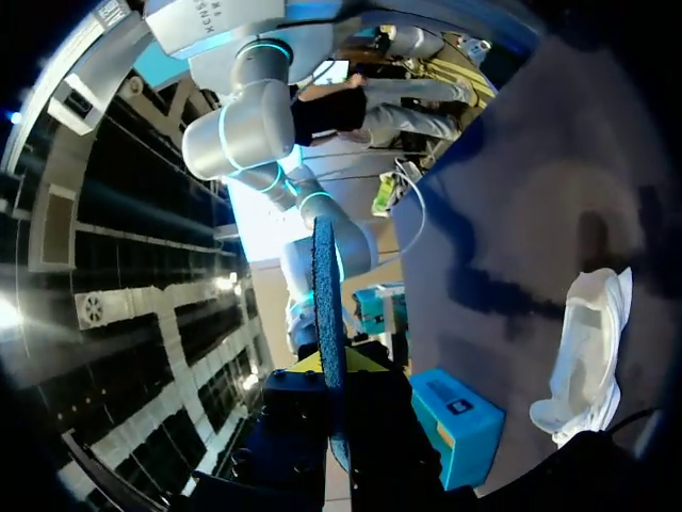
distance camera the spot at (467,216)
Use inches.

It's roughly 18.3in from the lens.

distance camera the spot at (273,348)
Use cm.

Roughly 236.6cm from the viewpoint.

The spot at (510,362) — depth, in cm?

32.7cm from the camera.

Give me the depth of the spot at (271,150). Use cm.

About 29.4cm.

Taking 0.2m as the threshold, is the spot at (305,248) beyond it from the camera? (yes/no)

yes

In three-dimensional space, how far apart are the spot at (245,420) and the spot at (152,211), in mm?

About 7136mm, straight-line.

